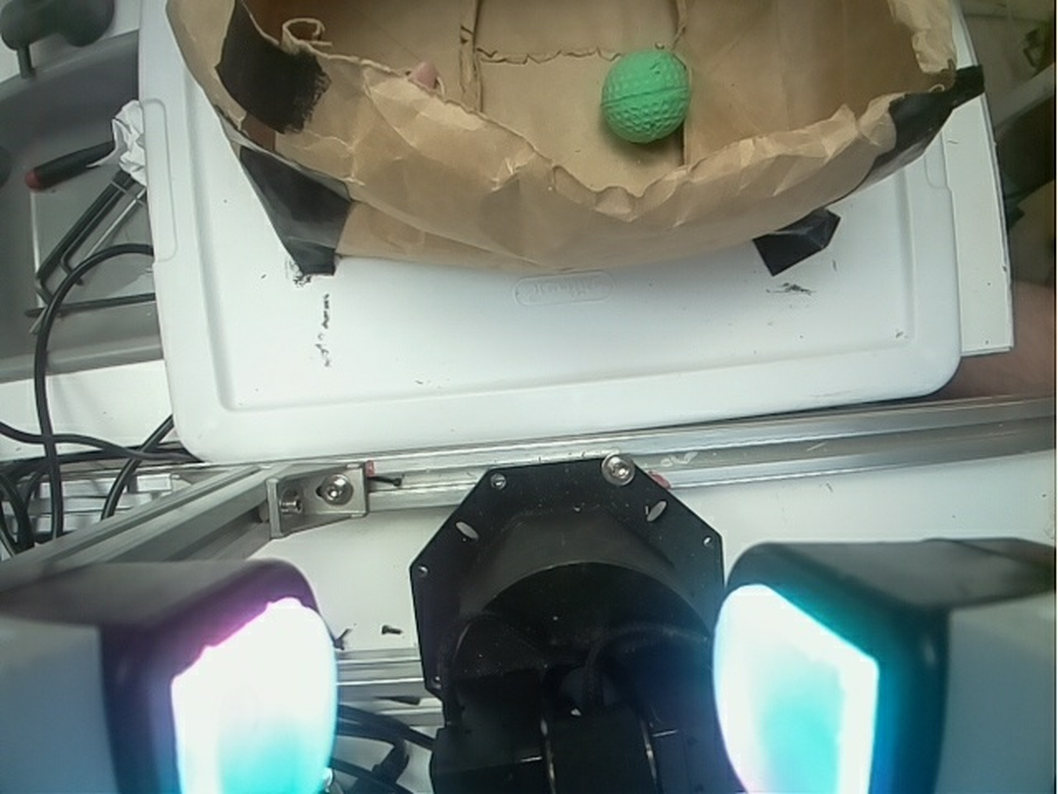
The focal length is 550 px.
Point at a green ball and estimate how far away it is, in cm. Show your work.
Location: (648, 83)
Endpoints: (646, 50), (646, 143)
Span in the image = 143 - 50 = 93 px
Actual span ≈ 4.2 cm
Depth = focal length · actual span / span in the image = 550 · 4.2 / 93 = 24.8 cm
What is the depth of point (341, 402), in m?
0.300
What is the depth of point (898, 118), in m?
0.149
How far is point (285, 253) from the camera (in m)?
0.297
